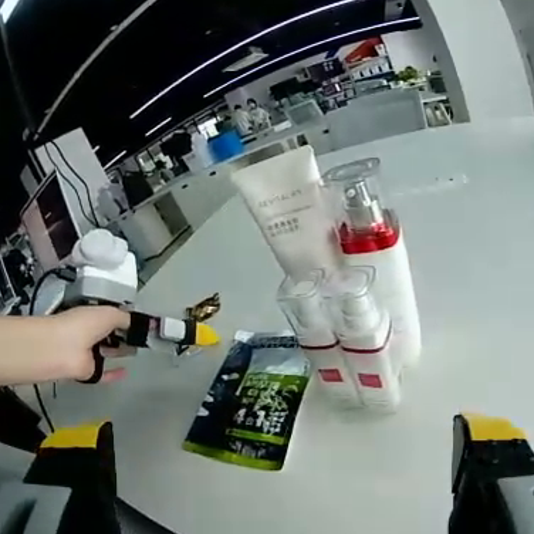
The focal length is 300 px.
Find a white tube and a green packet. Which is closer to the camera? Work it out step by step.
White tube: at (279, 188), depth ≈ 18.3 cm
Green packet: at (242, 426), depth ≈ 24.4 cm
Comparison: 18.3 < 24.4
Closer to the camera: white tube
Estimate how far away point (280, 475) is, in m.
0.20
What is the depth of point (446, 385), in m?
0.20
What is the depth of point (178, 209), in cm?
336.3
